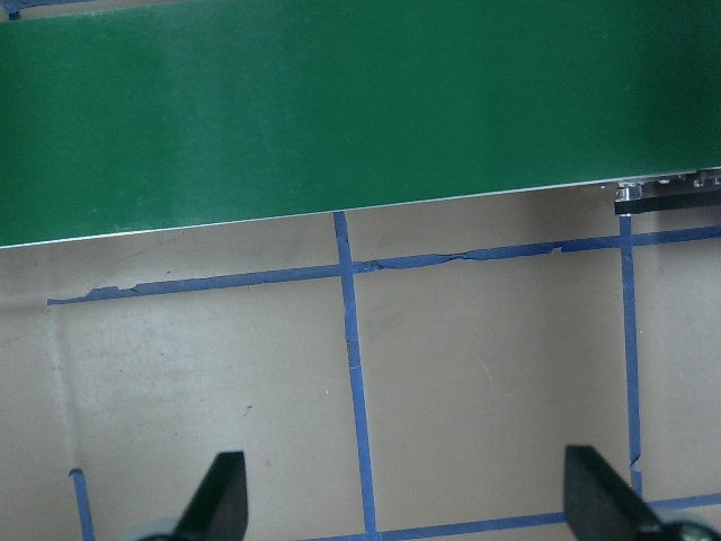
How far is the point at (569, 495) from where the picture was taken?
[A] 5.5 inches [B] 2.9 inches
A

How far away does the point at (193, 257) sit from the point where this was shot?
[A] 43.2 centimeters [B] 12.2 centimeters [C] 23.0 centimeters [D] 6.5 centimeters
A

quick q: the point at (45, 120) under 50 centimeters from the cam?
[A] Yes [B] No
A

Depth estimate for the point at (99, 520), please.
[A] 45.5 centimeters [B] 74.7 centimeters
A

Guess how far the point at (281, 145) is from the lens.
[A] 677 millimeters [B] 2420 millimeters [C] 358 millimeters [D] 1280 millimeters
C

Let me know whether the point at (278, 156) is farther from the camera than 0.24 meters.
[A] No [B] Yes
B

